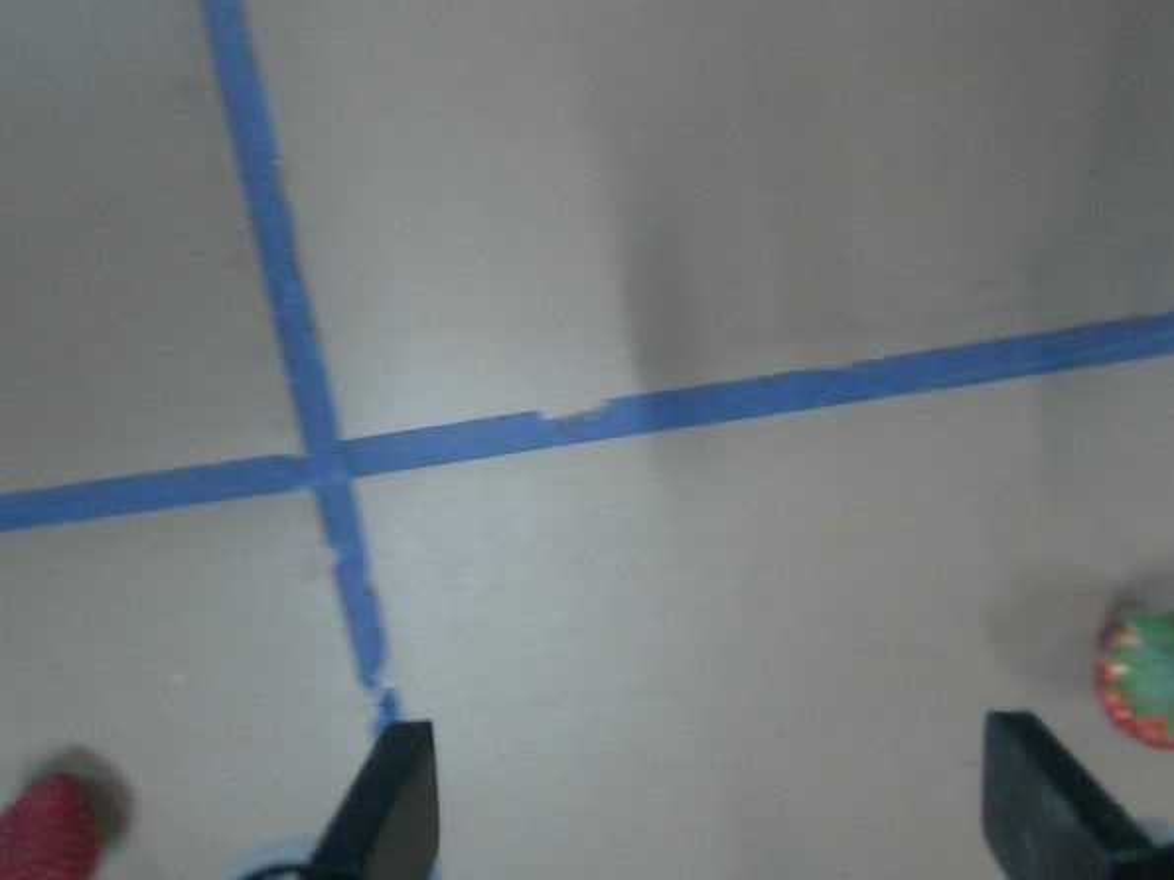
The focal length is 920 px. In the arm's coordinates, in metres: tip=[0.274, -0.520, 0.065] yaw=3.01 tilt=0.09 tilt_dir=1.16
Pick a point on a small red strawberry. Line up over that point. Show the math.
Small red strawberry: at (50, 839)
Spot straight below the gripper: (692, 583)
Error right in the picture ≈ -0.166 m
Error up in the picture ≈ -0.061 m
Picture right, in the arm's axes = (cos(yaw), sin(yaw)) = (cos(3.01), sin(3.01)) = (-0.991, 0.131)
Picture up, in the arm's axes = (-sin(yaw), cos(yaw)) = (-0.131, -0.991)
Move = error right × picture right + error up × picture up = -0.166 × (-0.991, 0.131) + (-0.061) × (-0.131, -0.991) = (0.172, 0.039) m
New position = tip + move = (0.274, -0.520) + (0.172, 0.039) = (0.446, -0.481) m
Length of the move = √(0.172² + 0.039²) = 0.176 m
Lined up before the move (within 0.02 m)? 0.176 ≥ 0.02, so no
